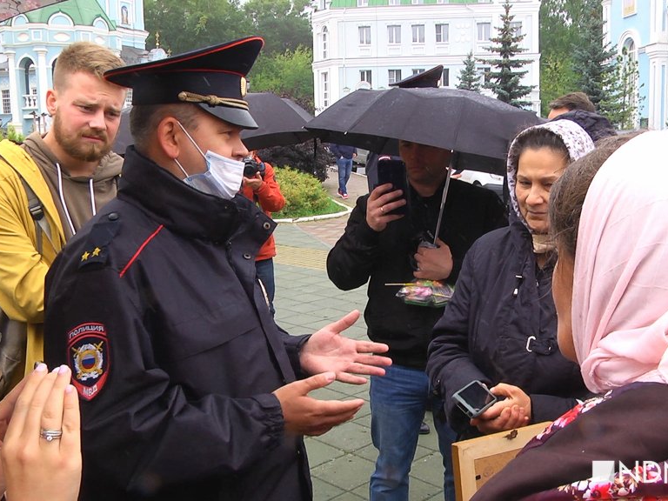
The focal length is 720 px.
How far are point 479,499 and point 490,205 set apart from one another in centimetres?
231

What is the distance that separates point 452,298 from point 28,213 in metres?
1.66

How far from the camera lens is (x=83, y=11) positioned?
44.6 metres

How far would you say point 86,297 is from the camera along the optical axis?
1.88 metres

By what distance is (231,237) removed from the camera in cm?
219

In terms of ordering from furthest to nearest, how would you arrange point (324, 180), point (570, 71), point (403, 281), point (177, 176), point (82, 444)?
point (570, 71)
point (324, 180)
point (403, 281)
point (177, 176)
point (82, 444)

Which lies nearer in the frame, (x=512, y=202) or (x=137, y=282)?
(x=137, y=282)

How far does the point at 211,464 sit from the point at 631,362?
111 centimetres

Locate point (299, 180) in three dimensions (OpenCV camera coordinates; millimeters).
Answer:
(-807, -1661, 17174)

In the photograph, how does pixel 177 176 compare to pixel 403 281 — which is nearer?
pixel 177 176

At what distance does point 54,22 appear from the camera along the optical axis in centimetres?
4483

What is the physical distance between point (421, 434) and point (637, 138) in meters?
3.54

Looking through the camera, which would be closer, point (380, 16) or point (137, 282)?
point (137, 282)

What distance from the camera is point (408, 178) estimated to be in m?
3.42

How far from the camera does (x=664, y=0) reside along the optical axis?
4142 cm

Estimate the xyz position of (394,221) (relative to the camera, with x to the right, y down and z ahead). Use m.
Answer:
(0.28, -0.13, 3.30)

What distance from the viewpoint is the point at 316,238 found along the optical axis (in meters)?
13.7

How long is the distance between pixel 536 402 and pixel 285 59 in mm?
68096

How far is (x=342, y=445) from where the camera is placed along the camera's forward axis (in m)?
4.55

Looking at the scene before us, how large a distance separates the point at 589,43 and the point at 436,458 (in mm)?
32561

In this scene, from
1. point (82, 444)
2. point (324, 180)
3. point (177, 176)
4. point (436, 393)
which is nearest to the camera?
point (82, 444)

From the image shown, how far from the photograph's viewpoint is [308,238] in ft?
44.9

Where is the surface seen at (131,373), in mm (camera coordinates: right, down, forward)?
(-505, 308, 1840)
